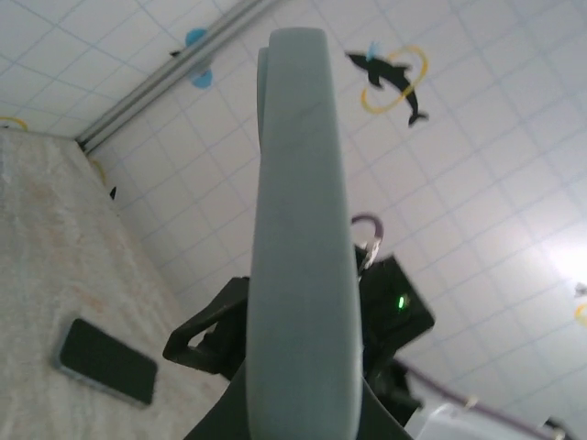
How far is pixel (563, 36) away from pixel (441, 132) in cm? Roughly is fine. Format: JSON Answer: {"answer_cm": 25}
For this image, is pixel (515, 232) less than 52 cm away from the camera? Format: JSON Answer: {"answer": false}
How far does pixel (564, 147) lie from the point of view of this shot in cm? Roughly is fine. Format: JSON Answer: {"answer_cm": 62}
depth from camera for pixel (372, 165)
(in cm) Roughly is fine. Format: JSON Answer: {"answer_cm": 67}
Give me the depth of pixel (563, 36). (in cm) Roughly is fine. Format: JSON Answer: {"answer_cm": 60}
